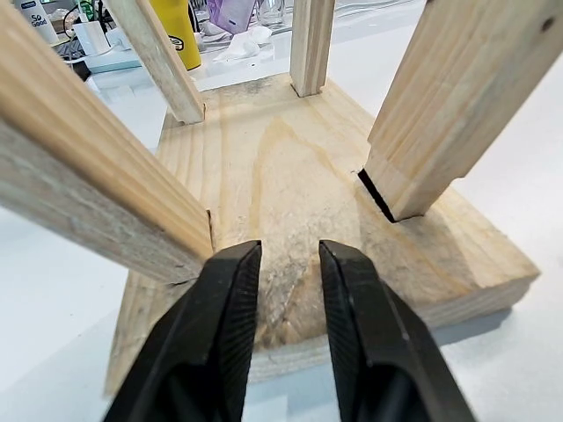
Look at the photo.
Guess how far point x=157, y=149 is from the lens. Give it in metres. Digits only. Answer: 0.199
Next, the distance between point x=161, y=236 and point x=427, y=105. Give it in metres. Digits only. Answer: 0.099
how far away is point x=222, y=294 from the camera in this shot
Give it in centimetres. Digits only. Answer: 6.3
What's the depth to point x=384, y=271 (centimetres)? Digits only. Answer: 10.0
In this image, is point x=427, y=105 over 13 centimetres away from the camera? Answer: No
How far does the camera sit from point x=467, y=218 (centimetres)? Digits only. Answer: 11.3
